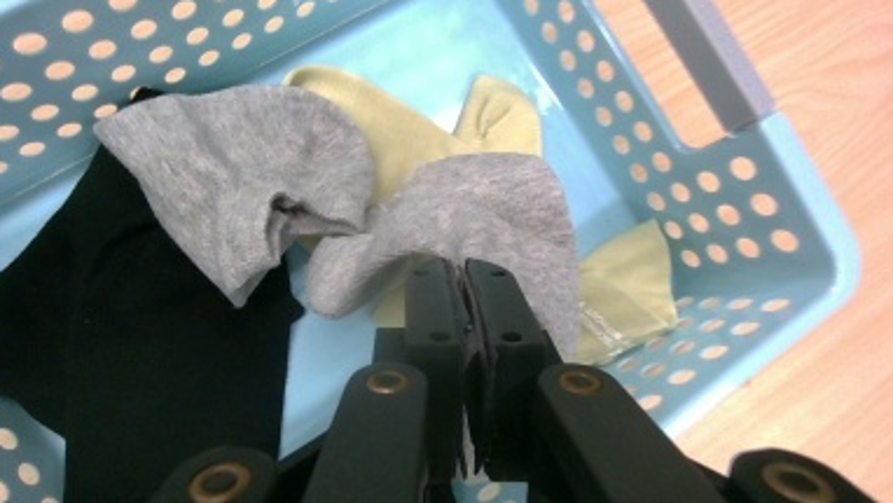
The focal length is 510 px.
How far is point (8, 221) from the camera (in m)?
0.209
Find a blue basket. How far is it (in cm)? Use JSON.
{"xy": [29, 64], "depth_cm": 15.8}
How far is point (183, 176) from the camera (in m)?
0.181
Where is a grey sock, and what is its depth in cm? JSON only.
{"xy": [246, 157], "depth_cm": 19.0}
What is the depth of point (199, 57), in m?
0.200
